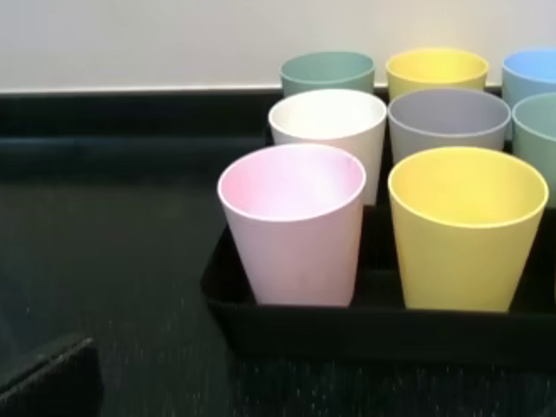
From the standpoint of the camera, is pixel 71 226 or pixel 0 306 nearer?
pixel 0 306

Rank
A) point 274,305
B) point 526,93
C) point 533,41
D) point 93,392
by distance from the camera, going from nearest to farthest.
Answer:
point 93,392
point 274,305
point 526,93
point 533,41

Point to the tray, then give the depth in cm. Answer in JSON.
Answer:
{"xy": [479, 333], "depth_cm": 24.9}

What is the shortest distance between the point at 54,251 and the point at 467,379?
297 mm

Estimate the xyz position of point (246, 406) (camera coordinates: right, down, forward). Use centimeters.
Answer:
(-1.5, 9.7, 27.0)

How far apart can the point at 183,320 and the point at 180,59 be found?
0.274 metres

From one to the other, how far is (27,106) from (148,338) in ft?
1.131

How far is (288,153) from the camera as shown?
29.5 centimetres

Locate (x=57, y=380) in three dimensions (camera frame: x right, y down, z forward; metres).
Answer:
(-0.034, 0.027, 0.089)

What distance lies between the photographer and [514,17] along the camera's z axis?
414 mm

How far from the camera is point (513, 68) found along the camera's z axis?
1.275 feet

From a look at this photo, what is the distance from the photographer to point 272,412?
265 mm

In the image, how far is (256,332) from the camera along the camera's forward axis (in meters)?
0.281

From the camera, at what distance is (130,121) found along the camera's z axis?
0.548 m

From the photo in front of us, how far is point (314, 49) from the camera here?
1.546 ft

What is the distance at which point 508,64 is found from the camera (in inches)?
15.22

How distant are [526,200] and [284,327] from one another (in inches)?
5.32

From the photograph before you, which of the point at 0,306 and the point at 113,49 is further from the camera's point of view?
the point at 113,49
